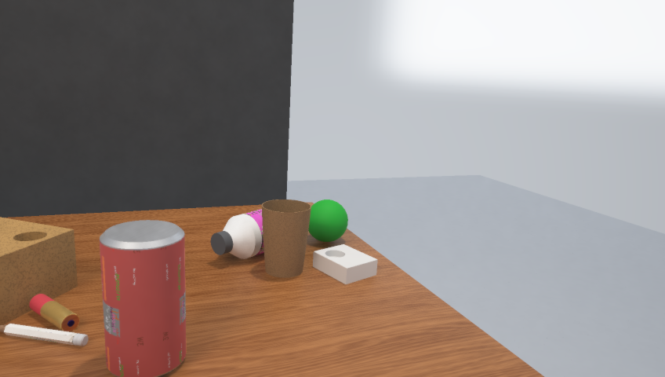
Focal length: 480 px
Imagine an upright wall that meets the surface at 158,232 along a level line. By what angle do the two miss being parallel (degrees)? approx. 90°
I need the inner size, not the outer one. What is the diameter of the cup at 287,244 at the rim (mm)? approx. 62 millimeters
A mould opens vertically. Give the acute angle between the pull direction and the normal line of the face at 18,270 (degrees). approx. 90°
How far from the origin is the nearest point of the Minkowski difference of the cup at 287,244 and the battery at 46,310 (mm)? approx. 224 millimeters
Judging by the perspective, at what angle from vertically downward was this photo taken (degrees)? approx. 77°
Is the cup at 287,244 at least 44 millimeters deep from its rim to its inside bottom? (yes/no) yes
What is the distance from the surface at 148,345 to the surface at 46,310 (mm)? approx. 157 millimeters
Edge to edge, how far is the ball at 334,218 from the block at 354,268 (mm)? approx. 44 millimeters
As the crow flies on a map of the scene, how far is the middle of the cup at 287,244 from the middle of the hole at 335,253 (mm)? approx. 68 millimeters
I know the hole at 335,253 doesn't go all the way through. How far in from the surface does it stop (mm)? approx. 9 millimeters
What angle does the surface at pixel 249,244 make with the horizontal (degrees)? approx. 86°
